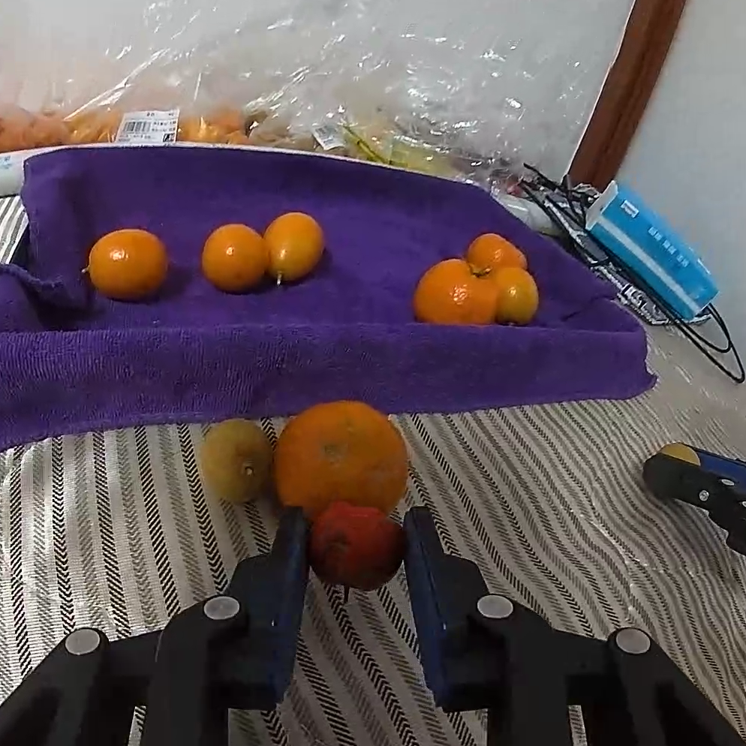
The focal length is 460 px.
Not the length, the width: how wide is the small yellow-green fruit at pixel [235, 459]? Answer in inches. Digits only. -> 1
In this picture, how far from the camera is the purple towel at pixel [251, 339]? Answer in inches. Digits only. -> 6
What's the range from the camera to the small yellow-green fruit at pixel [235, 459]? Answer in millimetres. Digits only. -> 134
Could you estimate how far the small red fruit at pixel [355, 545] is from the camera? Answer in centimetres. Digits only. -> 11
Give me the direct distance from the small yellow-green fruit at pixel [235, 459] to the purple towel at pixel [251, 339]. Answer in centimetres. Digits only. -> 4
